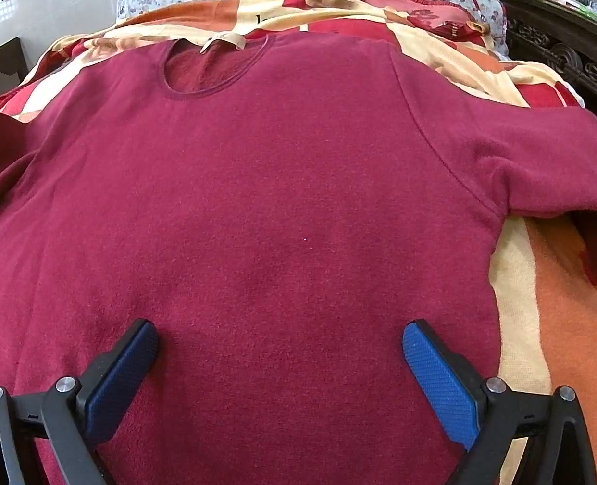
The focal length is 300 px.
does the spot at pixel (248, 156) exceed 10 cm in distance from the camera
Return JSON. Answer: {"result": true}
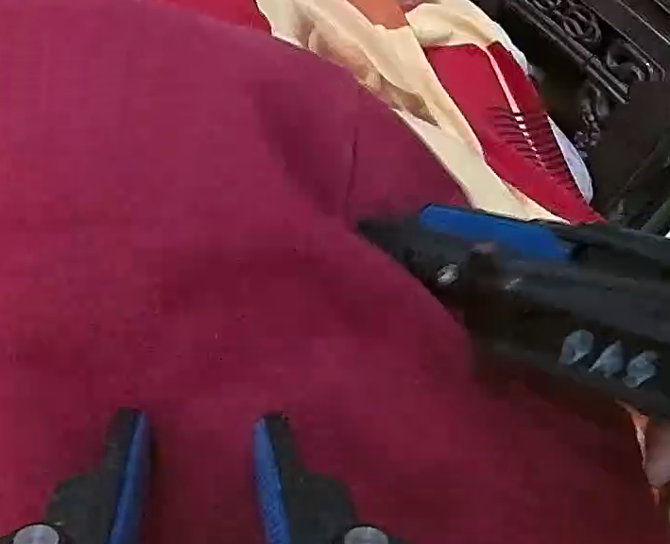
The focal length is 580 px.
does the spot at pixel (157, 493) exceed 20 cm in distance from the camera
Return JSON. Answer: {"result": false}
